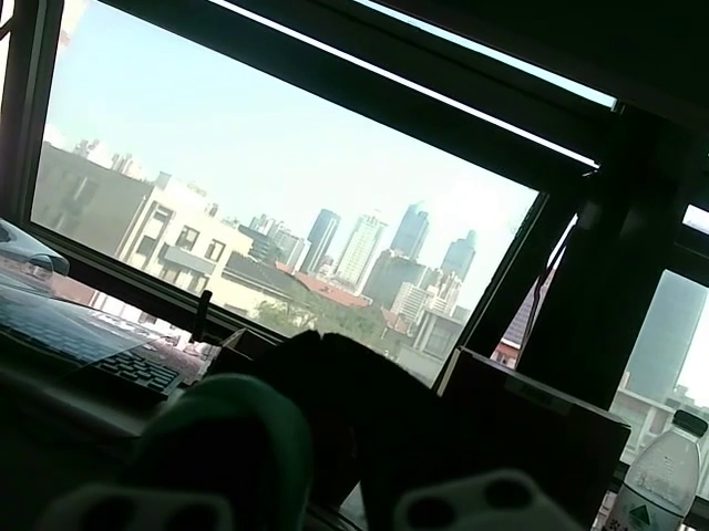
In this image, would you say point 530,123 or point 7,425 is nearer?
point 7,425

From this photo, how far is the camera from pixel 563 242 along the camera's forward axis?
0.85 m

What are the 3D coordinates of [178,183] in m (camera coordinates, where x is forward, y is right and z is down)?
(0.930, -0.352, -0.153)

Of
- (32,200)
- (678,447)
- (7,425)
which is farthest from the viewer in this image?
(32,200)

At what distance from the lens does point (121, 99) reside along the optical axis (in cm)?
89.4

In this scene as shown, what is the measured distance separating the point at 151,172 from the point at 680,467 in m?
0.97

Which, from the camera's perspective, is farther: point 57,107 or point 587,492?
point 57,107

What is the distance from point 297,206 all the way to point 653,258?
23.33 inches

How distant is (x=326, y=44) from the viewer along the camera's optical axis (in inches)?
31.74

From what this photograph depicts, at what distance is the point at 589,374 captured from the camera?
718 millimetres

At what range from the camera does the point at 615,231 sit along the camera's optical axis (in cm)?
72.5

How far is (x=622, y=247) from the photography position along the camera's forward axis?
717 millimetres

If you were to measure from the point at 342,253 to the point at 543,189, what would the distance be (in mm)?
380

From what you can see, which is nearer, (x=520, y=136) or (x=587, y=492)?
(x=587, y=492)

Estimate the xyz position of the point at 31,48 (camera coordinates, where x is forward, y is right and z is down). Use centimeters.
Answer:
(79.7, -54.1, -35.0)

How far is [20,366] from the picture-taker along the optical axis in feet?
1.50

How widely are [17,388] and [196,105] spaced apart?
603 millimetres

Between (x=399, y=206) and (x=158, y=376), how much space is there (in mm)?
534

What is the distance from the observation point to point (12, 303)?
0.54 metres

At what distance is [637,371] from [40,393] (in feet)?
3.07

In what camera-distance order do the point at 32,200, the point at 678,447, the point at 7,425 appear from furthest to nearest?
the point at 32,200 > the point at 678,447 > the point at 7,425

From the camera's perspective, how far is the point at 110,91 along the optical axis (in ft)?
2.92

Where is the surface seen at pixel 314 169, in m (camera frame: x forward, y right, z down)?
(0.922, -0.100, -0.177)
